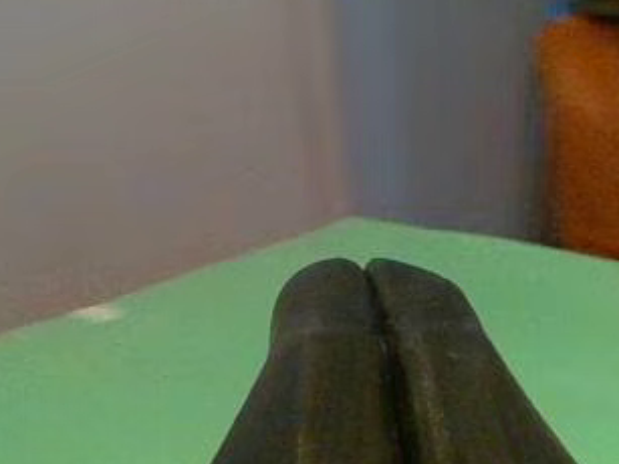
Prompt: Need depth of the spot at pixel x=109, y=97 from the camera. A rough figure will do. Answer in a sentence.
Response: The camera is separated from the spot at pixel x=109, y=97 by 34 inches.

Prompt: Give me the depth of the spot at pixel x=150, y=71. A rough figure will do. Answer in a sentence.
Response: In camera coordinates, the spot at pixel x=150, y=71 has a depth of 34 inches.

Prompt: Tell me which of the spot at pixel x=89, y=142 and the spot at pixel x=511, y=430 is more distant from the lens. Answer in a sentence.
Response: Between the spot at pixel x=511, y=430 and the spot at pixel x=89, y=142, the one that lies farther from the camera is the spot at pixel x=89, y=142.

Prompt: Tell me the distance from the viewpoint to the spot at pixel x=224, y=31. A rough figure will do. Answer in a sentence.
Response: The estimated depth of the spot at pixel x=224, y=31 from the camera is 35 inches.

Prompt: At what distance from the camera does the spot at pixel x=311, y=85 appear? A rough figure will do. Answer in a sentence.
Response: In this image, the depth of the spot at pixel x=311, y=85 is roughly 38 inches.

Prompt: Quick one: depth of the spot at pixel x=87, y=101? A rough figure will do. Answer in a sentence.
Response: The spot at pixel x=87, y=101 is at a depth of 33 inches.

